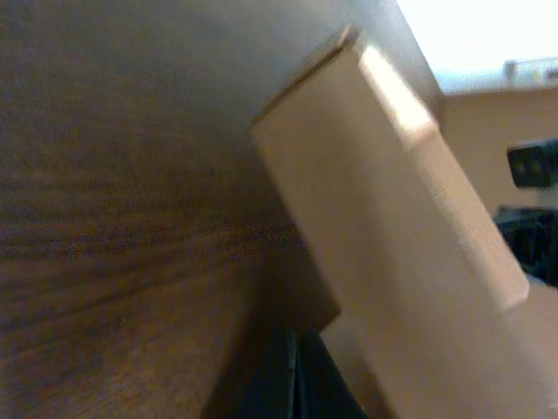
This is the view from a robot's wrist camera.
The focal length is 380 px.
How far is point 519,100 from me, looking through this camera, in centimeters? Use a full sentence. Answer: The z-distance from the camera to point 519,100 is 76.9 cm.
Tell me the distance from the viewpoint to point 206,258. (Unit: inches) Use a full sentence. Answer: From the lens, point 206,258 is about 5.9 in away.
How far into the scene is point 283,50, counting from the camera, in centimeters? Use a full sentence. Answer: Looking through the camera, point 283,50 is about 19.6 cm away.
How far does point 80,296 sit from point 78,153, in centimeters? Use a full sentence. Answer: The distance of point 78,153 from point 80,296 is about 3.9 cm.
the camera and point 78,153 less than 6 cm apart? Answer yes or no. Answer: no
